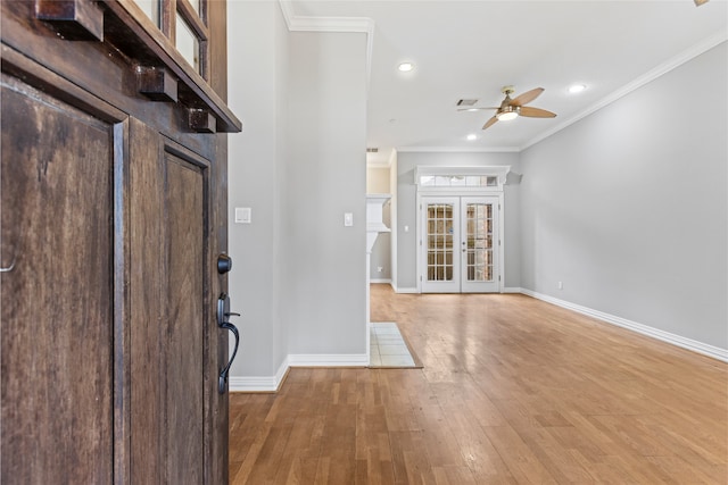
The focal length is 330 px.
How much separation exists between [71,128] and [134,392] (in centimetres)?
38

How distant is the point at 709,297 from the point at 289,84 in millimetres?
4213

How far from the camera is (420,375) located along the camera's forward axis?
258 cm

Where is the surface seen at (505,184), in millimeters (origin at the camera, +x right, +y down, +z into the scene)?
(2813, -1152, 6574)

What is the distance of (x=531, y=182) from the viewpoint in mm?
6129

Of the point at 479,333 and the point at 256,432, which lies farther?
the point at 479,333

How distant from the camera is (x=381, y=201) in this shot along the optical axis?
2988 mm

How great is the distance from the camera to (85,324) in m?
0.42

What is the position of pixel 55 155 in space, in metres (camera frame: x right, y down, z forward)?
(-0.35, -0.10, 0.38)

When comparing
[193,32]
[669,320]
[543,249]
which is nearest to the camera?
[193,32]

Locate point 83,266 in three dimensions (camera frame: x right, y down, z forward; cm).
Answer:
(-36, 3, 42)

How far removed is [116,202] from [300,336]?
2.43 m

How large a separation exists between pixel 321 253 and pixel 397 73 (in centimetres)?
230

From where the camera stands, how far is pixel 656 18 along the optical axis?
2.78m

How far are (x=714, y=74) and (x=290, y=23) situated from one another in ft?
12.5

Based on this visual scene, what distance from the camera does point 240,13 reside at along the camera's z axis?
2.29 meters

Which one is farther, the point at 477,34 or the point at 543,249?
the point at 543,249

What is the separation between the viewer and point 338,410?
204cm

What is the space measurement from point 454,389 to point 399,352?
31.4 inches

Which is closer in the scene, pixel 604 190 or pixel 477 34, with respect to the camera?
pixel 477 34

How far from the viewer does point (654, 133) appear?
11.8 ft

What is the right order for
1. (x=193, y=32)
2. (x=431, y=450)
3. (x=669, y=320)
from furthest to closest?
1. (x=669, y=320)
2. (x=431, y=450)
3. (x=193, y=32)

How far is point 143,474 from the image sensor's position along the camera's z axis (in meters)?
0.52
